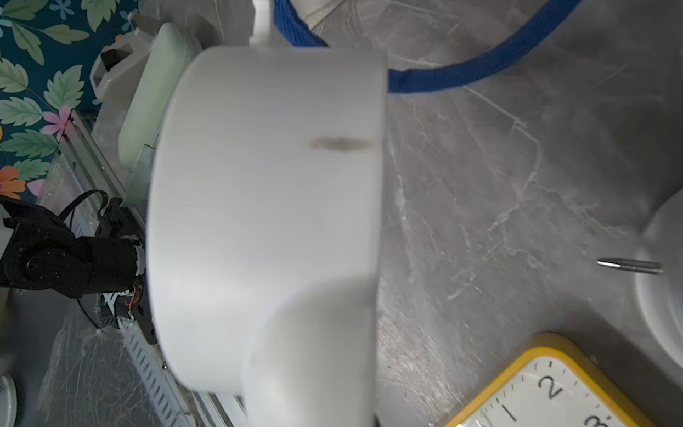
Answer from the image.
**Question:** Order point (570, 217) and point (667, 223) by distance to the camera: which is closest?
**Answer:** point (667, 223)

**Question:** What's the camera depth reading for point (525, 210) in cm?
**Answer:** 25.7 cm

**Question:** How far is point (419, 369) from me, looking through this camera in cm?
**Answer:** 28.0 cm

